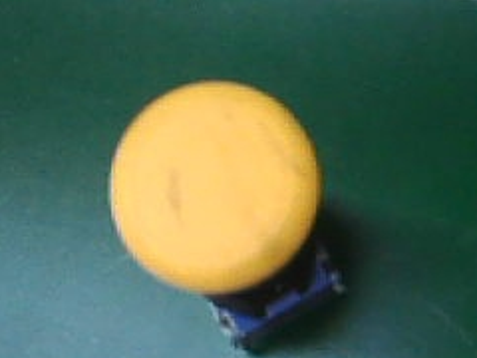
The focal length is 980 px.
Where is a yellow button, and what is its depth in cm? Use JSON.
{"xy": [215, 168], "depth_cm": 16.8}
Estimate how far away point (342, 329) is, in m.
0.24
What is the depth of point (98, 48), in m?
0.26
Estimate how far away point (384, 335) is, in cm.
23.9
